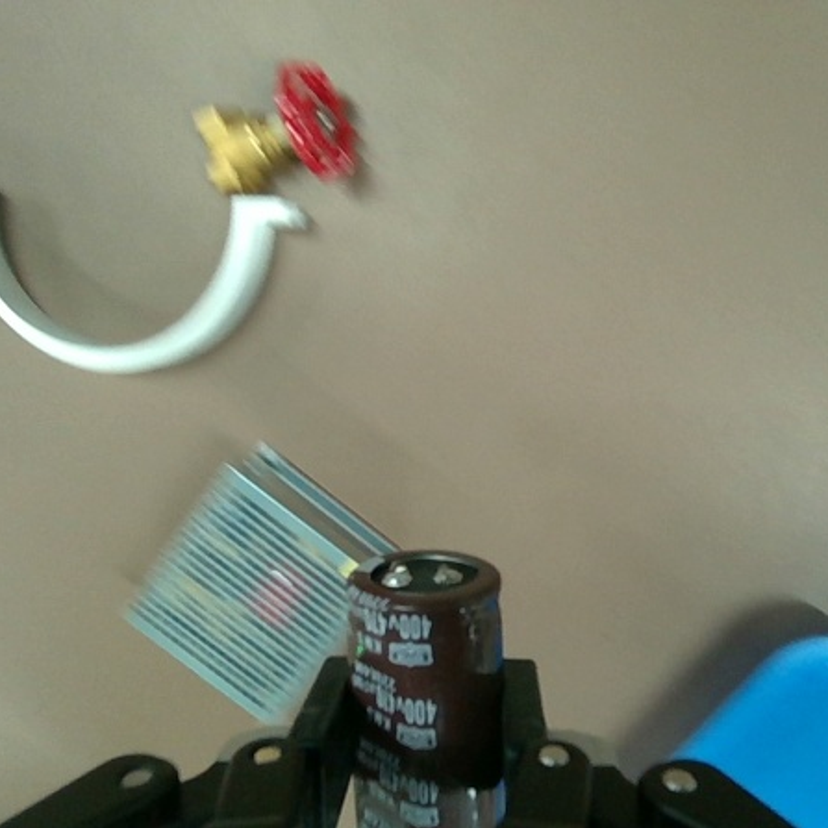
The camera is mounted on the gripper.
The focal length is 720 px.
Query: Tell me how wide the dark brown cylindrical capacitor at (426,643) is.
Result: 28 mm
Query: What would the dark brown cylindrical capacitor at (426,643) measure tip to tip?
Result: 41 mm
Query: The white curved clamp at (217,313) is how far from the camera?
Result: 365 mm
